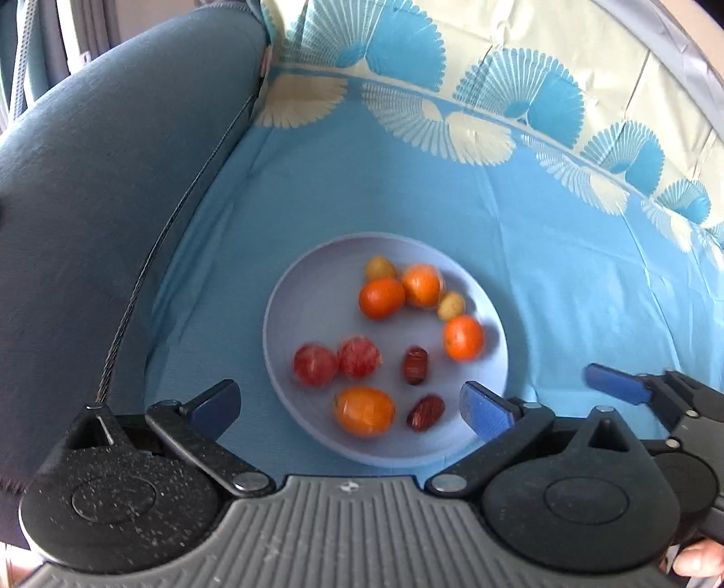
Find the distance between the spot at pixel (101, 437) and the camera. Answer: 7.6 cm
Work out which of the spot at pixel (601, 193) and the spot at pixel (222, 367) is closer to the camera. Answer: the spot at pixel (222, 367)
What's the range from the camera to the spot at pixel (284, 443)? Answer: 21.6 cm
